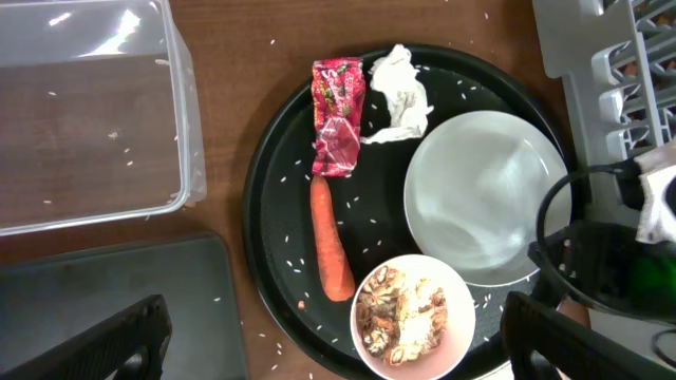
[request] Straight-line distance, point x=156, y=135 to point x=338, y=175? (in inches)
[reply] 7.6 in
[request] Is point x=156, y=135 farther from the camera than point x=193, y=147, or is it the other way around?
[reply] point x=156, y=135
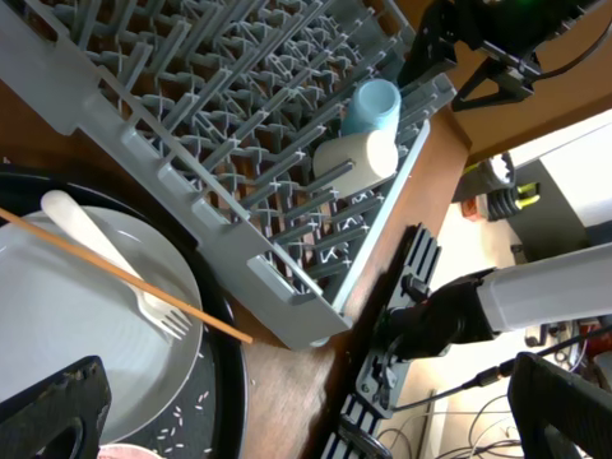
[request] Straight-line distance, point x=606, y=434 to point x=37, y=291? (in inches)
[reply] 14.4 in
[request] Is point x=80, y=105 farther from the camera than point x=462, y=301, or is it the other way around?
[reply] point x=462, y=301
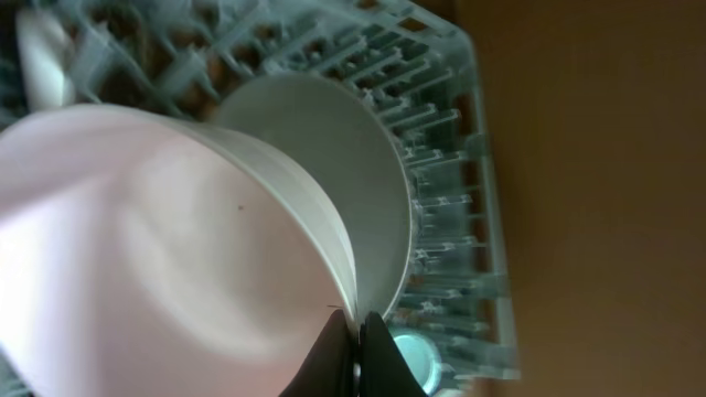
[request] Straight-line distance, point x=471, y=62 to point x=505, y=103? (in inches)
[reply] 2.9 in
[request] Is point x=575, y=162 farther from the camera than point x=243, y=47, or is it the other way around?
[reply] point x=575, y=162
